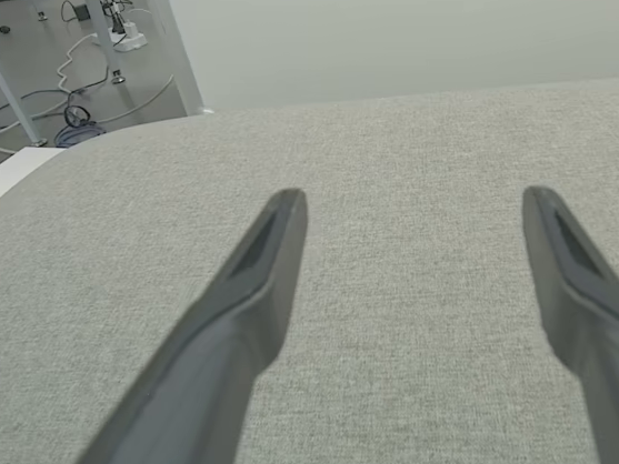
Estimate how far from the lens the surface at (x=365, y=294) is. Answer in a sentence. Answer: The camera sees the surface at (x=365, y=294) at a depth of 26.6 centimetres.
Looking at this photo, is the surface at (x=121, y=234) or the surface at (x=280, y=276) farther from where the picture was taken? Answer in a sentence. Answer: Seen from the camera, of the surface at (x=121, y=234) and the surface at (x=280, y=276) the further one is the surface at (x=121, y=234).
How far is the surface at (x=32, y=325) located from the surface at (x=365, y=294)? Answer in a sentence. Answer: The surface at (x=365, y=294) lies at a distance from the surface at (x=32, y=325) of about 17.6 centimetres.
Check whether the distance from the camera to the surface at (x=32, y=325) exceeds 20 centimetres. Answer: Yes
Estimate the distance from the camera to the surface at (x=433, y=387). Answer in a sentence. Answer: The distance from the camera to the surface at (x=433, y=387) is 22.1 centimetres.
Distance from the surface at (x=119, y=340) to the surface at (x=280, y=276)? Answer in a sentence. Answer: The direct distance between the surface at (x=280, y=276) and the surface at (x=119, y=340) works out to 21.9 centimetres.
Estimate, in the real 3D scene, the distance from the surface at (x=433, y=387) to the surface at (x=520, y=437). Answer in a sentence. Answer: The surface at (x=433, y=387) and the surface at (x=520, y=437) sit about 3.8 centimetres from each other.
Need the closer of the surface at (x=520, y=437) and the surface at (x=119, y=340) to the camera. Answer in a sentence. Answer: The nearer to the camera, of the surface at (x=520, y=437) and the surface at (x=119, y=340), is the surface at (x=520, y=437).
